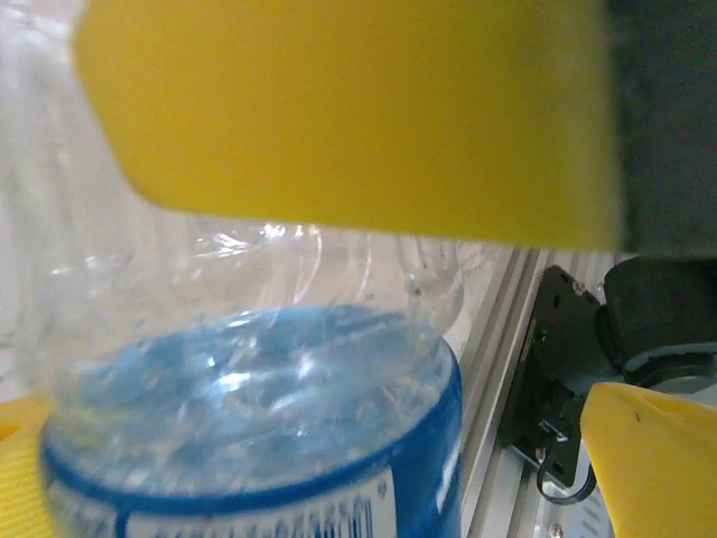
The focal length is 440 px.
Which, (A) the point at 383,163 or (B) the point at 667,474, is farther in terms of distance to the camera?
(B) the point at 667,474

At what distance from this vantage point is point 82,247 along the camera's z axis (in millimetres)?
254

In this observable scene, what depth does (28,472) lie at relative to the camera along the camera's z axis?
0.07 m

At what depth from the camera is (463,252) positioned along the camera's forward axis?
0.39m

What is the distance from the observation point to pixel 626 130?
4.1cm

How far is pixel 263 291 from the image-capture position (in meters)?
0.29

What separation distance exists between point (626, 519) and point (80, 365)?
242mm

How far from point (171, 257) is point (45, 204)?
7.5cm

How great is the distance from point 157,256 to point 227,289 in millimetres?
48

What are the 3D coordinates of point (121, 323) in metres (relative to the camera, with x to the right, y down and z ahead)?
(-0.134, 0.032, 0.248)

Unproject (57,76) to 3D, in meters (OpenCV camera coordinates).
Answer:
(-0.198, -0.126, 0.287)

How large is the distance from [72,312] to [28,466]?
0.667 ft

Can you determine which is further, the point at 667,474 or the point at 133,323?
the point at 133,323

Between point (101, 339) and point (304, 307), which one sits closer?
point (101, 339)

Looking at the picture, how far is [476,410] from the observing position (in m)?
0.33

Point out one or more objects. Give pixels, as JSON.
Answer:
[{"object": "clear blue-labelled bottle", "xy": [257, 427]}]

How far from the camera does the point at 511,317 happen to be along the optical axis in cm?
38.5

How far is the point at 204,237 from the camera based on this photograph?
0.29m
